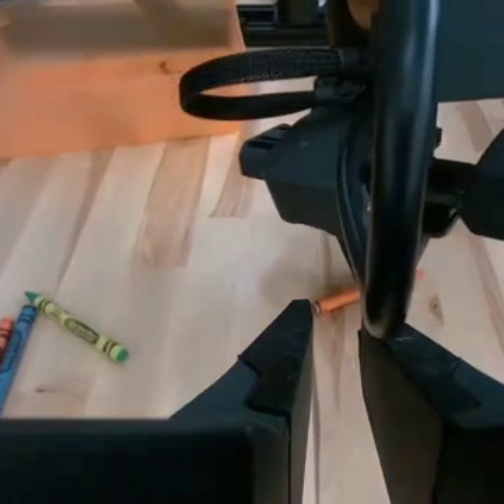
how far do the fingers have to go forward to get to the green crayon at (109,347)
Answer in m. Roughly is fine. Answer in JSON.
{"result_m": 0.15}
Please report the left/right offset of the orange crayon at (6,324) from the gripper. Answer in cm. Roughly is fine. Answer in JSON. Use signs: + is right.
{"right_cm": -20}
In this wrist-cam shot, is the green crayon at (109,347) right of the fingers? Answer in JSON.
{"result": false}
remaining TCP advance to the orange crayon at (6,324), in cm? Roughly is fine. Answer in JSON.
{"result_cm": 16}
